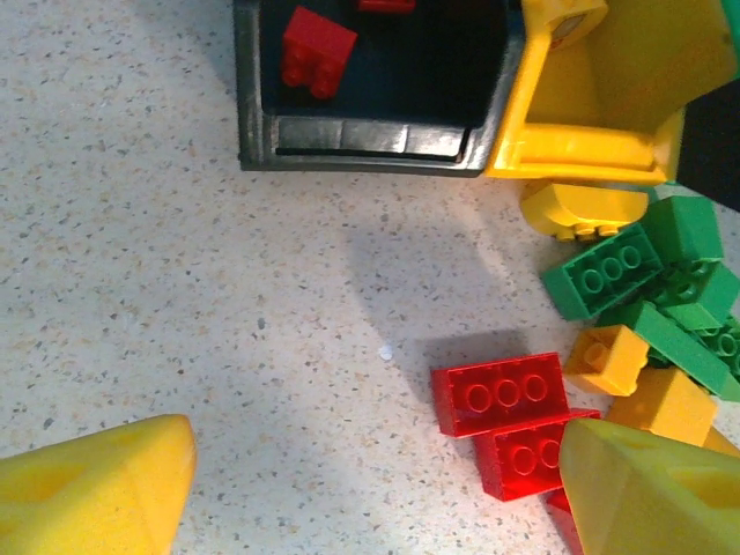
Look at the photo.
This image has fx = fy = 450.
Sweeping a ruler's edge bottom-to-top across the picture, which object does it meet first, the yellow brick at (607, 359) or the green lego at (605, 274)?
the yellow brick
Which way, left or right, should you tell someone standing behind the camera and facing the same way to turn so the green lego at (605, 274) is straight ahead?
right
